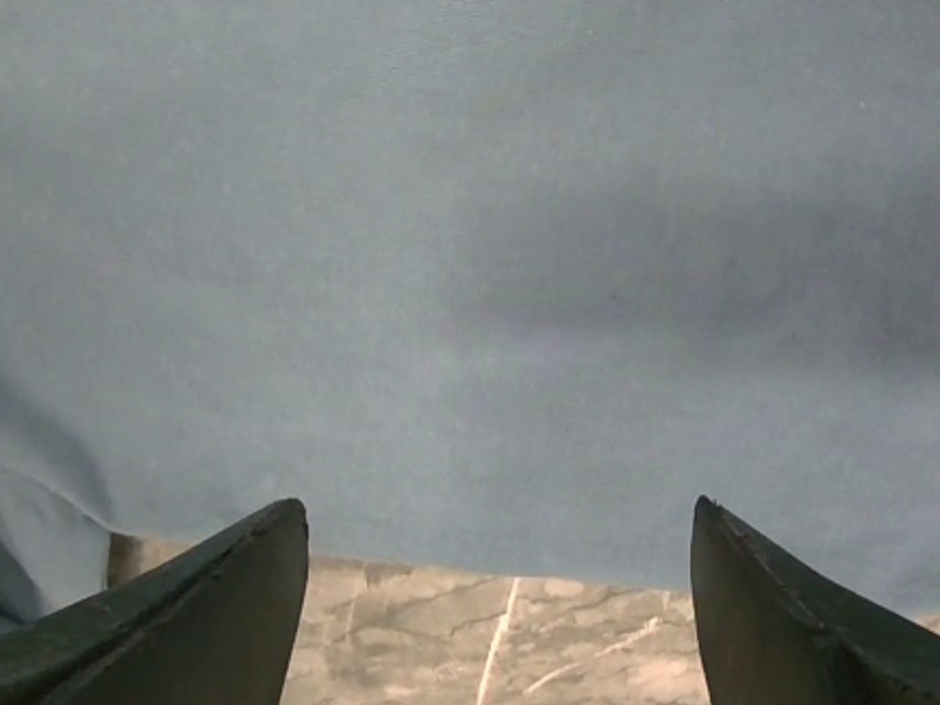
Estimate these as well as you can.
How far does the hand need to go straight ahead to be even with the cloth at (496,233)? In millimetres, please. Roughly is fine. Digits only.

68

